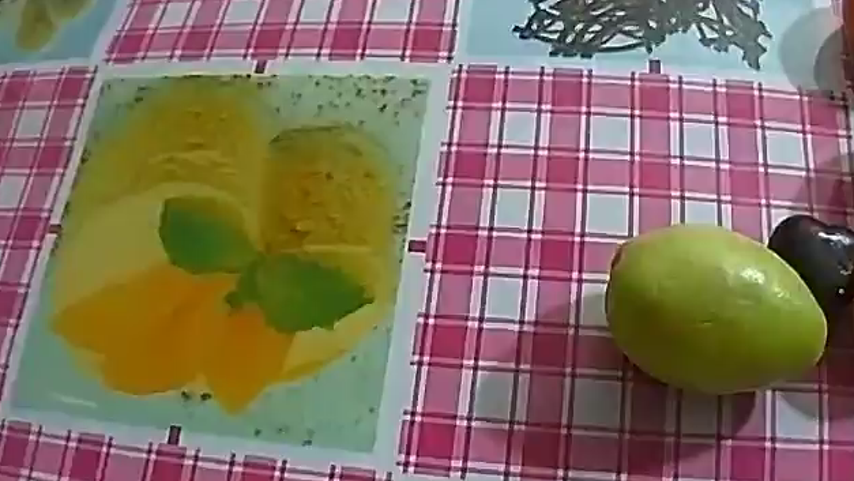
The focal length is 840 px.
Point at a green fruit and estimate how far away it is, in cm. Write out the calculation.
Pixel: (700, 307)
Edges: (706, 391), (726, 230)
Size in the image = √((726 - 706)² + (391 - 230)²) = 162 px
Actual size ≈ 3.7 cm
Depth = focal length · actual size / size in the image = 840 · 3.7 / 162 = 19.2 cm
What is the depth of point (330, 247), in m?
0.23
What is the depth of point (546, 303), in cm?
22.0
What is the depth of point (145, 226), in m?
0.24
